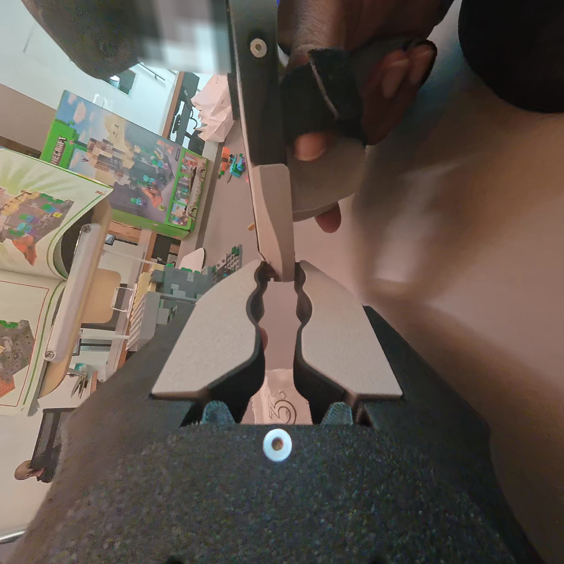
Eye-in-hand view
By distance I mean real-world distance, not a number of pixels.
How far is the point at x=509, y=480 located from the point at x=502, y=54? The actual distance between the point at x=509, y=480 and the point at x=502, y=54 is close to 17.8 cm.
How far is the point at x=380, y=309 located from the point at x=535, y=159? The actual distance between the point at x=380, y=309 and the point at x=535, y=159 is close to 9.4 cm.
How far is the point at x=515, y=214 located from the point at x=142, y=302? The actual distance between the point at x=515, y=214 and the point at x=142, y=302 is close to 28.2 cm.
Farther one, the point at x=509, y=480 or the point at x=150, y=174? Between the point at x=150, y=174 and the point at x=509, y=480, the one that lies farther from the camera is the point at x=150, y=174.
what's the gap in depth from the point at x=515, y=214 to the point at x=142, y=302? Along the optical axis, the point at x=142, y=302 is offset behind the point at x=515, y=214 by 13.6 cm.
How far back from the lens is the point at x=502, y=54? In this image, the depth of the point at x=502, y=54 is roughly 10.8 cm.
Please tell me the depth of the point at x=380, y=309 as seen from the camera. From the lens, the point at x=380, y=309 is about 14.2 cm away.
